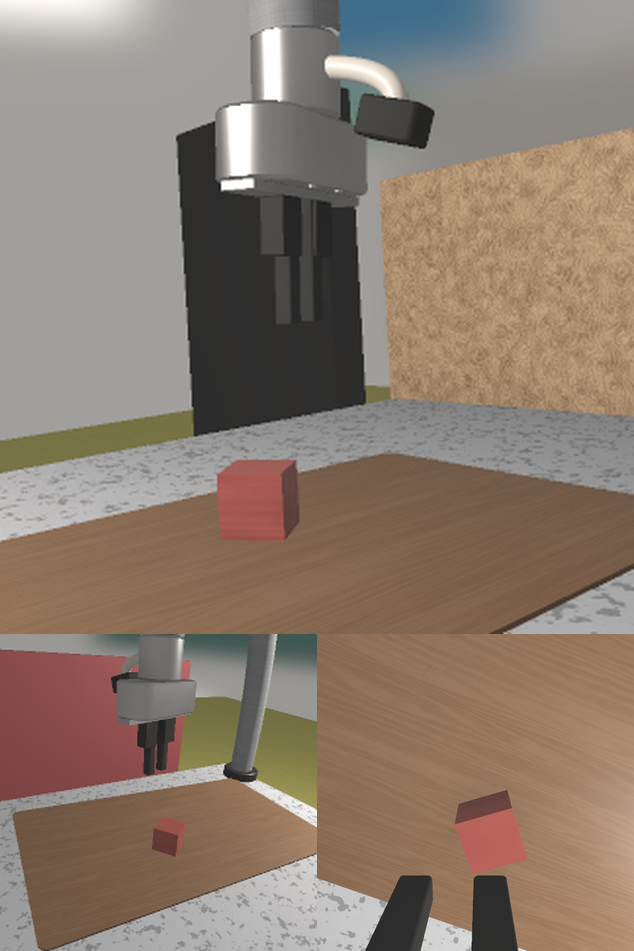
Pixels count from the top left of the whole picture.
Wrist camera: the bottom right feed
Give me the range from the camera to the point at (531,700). It's about 22.3 centimetres away.
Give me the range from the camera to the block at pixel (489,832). It's about 21.1 centimetres away.
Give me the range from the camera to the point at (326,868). It's about 27.0 centimetres away.
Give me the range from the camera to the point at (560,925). It's about 28.4 centimetres away.
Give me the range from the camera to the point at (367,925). It's about 29.2 centimetres away.
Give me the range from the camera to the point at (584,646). It's about 21.1 centimetres away.
